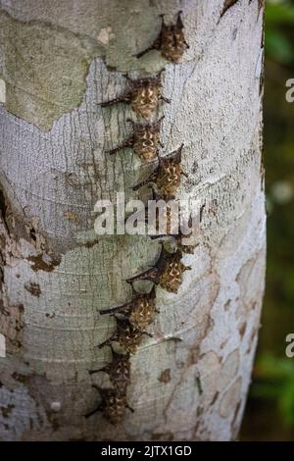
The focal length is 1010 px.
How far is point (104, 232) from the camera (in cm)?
100.1
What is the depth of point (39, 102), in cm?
94.0
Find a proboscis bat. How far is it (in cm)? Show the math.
Pixel: (141, 95)
Edges: (100, 105), (161, 89)
Size in the image = √((161 − 100)² + (105 − 89)²) = 63 px
Physical size ≈ 5.8 cm
Distance from the camera = focal length × physical size ÷ size in the image = 1010 × 5.8 ÷ 63 = 93.0 cm
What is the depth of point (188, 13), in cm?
91.0
